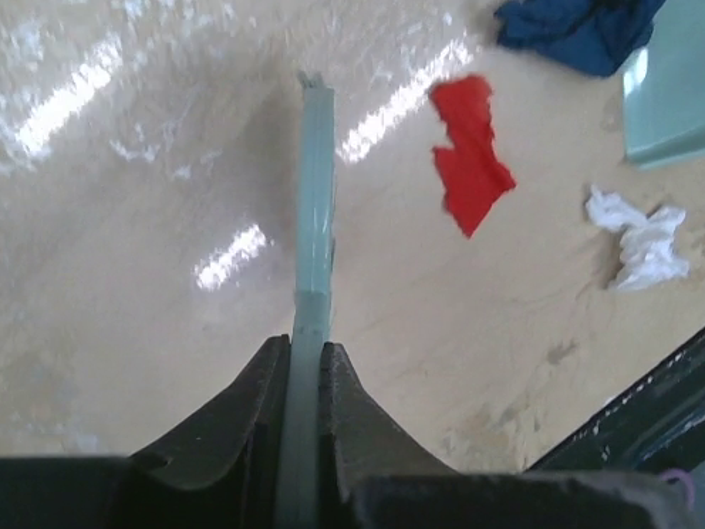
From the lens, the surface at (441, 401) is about 15 inches away.
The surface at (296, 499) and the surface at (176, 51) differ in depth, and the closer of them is the surface at (296, 499).
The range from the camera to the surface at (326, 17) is 10 inches.
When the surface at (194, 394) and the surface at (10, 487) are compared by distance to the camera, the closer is the surface at (10, 487).
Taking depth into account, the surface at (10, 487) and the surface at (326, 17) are 10 inches apart.
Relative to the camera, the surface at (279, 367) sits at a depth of 5 inches.
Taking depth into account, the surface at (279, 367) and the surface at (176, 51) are 8 inches apart.
